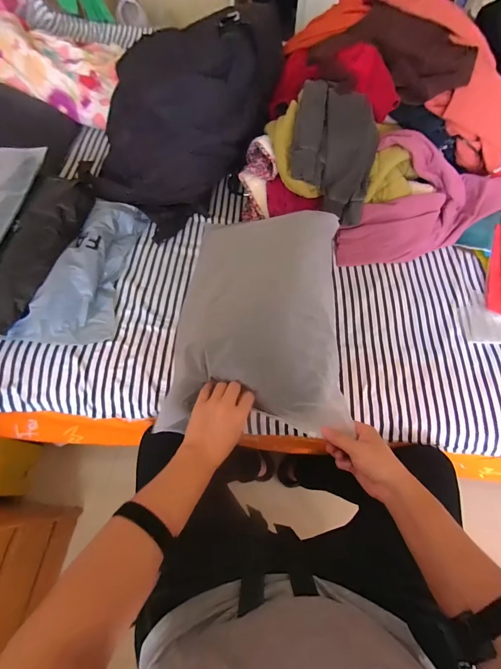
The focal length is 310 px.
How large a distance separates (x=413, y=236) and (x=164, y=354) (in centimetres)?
66.6

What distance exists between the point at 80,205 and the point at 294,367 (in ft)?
2.121

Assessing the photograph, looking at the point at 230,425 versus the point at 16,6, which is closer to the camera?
the point at 230,425

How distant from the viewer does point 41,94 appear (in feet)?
3.266

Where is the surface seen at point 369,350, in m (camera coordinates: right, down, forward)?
(0.268, 0.037, 0.699)

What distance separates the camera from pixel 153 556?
343mm

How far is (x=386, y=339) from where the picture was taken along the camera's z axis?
0.711m

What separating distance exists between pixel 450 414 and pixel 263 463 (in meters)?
0.537

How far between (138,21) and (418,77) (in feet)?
4.120

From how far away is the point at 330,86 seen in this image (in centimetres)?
76.9

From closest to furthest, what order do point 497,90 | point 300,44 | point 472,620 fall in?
point 472,620
point 497,90
point 300,44

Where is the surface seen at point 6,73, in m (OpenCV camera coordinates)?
(-0.746, -0.796, 0.981)

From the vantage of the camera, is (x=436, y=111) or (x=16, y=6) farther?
(x=16, y=6)

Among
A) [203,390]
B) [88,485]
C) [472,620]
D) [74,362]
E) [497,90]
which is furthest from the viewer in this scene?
[88,485]

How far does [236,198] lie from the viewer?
0.931 m

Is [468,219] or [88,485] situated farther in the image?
[88,485]

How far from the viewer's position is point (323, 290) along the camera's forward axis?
600mm

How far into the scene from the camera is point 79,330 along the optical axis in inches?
27.11

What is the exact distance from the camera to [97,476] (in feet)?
3.631

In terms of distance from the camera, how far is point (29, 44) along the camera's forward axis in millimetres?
979

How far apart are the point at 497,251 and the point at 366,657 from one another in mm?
887

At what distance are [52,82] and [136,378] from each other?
100.3 cm

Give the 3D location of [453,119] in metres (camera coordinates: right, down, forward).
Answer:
(0.509, -0.536, 0.781)
